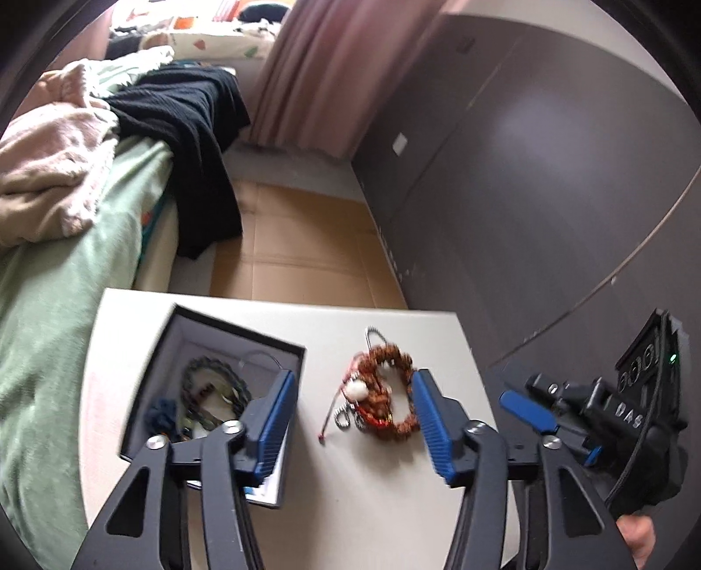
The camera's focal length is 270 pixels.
Input: I want to know how far point (456, 293) is from the camera. Use centimetres. Number only.
Output: 76.9
Input: I want to know how far point (482, 253) is from the camera. Use centimetres. Number only.
Output: 68.6
Input: I want to know how far point (348, 259) is from the camera. Use centimetres. Number only.
Output: 99.4
